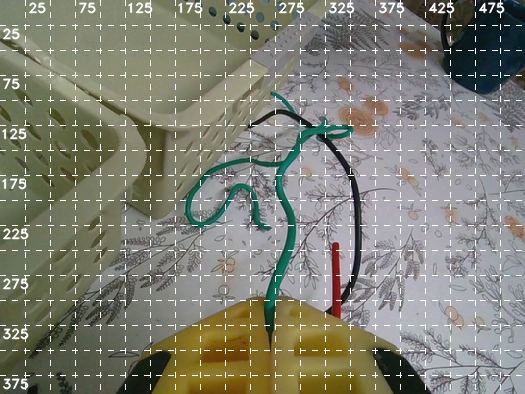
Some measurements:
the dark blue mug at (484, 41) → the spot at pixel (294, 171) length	32 cm
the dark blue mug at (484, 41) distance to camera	37 cm
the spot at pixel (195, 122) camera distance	11 cm
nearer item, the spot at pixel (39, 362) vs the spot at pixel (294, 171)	The spot at pixel (39, 362)
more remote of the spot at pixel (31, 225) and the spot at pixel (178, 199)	The spot at pixel (178, 199)
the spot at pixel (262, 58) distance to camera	15 cm
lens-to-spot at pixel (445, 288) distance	21 cm
